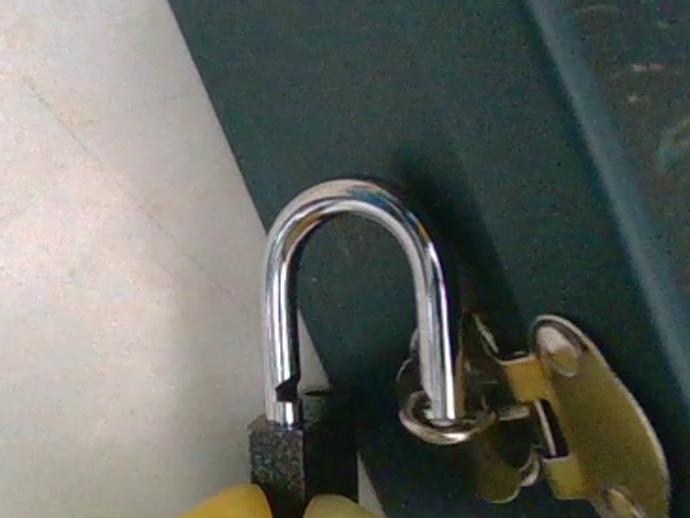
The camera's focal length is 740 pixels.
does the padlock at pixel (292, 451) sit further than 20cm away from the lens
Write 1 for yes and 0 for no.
0
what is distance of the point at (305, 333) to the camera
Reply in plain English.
It's 12cm away.
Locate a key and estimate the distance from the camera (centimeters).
There isn't a key in this view.
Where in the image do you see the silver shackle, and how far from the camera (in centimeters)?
(352, 208), 8cm
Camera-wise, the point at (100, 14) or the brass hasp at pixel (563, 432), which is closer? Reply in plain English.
Going with the brass hasp at pixel (563, 432).
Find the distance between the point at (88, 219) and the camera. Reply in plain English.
11cm, roughly.
